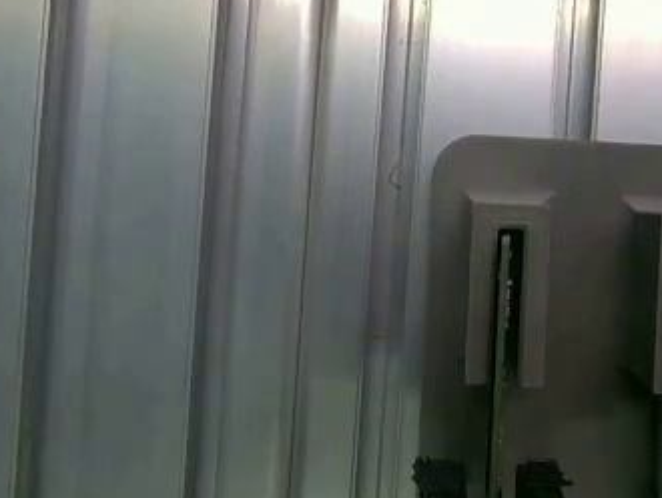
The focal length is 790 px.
Estimate the camera's range to the ram seen at <502, 342>. Roughly is fine.
6 inches
Please determine whether pixel <340, 231> is closer to the camera than pixel <656, 388>. Return a boolean.
false
Is the separation between pixel <47, 322> and the camera under 20 inches? Return a boolean.
true
camera to pixel <414, 282> distance pls
Roughly is fine.
7 inches
Along the viewing direction, how far away is pixel <614, 71>? Roughly is fine.
7 inches
From where this photo was taken, how far away is pixel <620, 163>? Roughly is fine.
7 inches
Could you work out the distance between the ram seen at <502, 342> and pixel <47, 322>? Roughly is fine.
4 inches
What distance is pixel <43, 328> from the camera at? Roughly is fine.
8 inches
